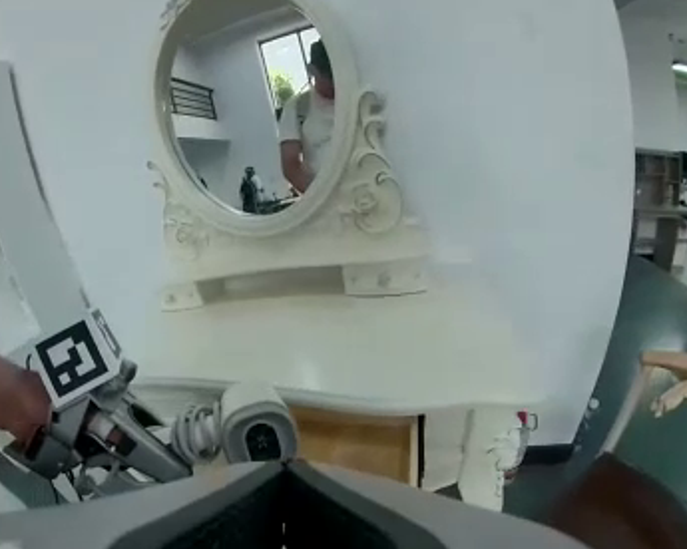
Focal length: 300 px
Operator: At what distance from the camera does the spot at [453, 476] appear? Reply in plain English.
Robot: About 42.1 centimeters.
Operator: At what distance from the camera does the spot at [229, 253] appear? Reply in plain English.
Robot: About 78.0 centimeters.
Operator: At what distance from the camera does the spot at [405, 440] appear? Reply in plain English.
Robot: About 43.7 centimeters.
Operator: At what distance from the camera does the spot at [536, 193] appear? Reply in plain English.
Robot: About 62.8 centimeters.
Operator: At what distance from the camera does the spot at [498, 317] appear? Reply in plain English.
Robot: About 50.1 centimeters.
